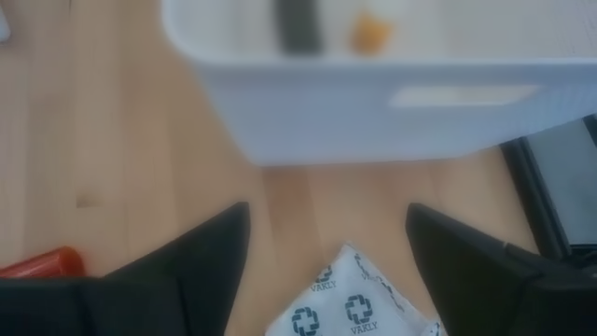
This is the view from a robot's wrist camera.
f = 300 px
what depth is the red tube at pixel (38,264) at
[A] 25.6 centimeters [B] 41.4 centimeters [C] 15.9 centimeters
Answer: A
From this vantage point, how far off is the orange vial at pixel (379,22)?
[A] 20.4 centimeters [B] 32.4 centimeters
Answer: B
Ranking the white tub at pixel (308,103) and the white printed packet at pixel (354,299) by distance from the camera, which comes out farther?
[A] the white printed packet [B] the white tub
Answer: A
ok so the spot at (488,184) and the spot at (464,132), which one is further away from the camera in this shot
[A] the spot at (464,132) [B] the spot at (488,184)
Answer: B
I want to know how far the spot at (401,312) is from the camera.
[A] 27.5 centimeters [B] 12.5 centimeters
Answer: A
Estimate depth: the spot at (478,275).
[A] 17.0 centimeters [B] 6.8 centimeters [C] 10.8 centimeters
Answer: B
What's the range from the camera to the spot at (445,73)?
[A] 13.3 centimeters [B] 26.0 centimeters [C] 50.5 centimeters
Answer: A
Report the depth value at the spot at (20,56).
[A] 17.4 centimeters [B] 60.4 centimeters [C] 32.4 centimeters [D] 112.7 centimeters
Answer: C
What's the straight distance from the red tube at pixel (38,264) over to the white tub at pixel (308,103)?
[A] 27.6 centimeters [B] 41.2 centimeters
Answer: A
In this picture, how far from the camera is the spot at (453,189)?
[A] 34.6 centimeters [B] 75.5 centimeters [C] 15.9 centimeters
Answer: A
